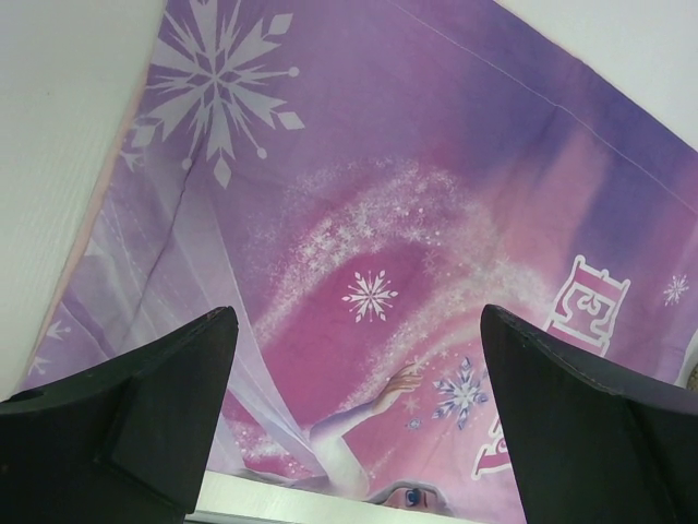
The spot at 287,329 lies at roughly 32.1 centimetres from the camera.
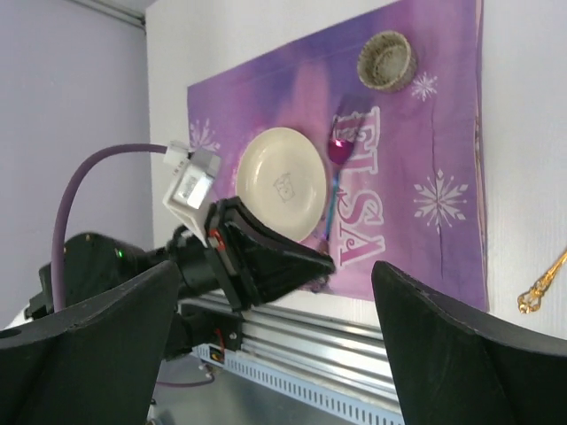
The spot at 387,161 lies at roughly 47.4 centimetres from the camera.
